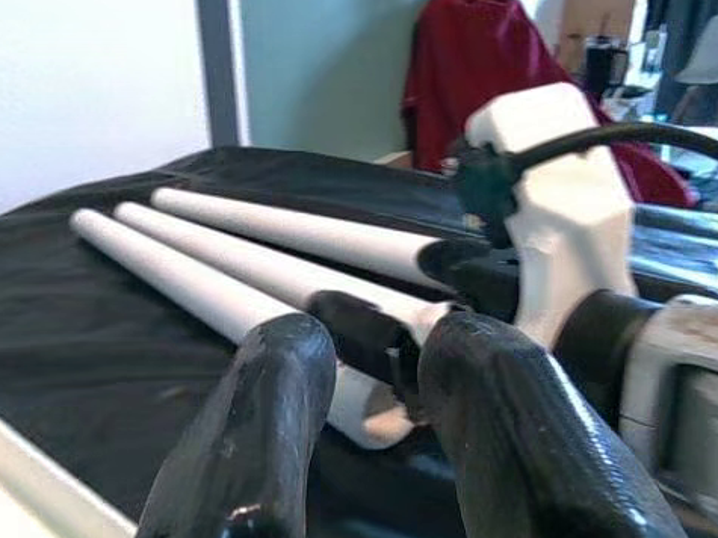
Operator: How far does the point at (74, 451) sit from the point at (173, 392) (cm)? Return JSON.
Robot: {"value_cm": 5.9}
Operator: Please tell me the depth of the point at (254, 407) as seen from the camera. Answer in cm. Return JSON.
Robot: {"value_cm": 7.0}
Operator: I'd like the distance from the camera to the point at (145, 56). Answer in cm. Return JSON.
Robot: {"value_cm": 80.0}
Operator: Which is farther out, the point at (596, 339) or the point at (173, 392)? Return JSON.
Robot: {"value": "point at (173, 392)"}
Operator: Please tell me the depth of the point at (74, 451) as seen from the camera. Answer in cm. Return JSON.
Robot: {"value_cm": 28.4}
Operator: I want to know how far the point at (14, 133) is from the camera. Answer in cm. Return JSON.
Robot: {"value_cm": 66.5}
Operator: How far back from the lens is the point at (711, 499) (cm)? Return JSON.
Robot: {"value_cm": 17.4}
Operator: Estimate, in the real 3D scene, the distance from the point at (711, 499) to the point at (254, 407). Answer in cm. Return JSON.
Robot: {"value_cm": 15.9}
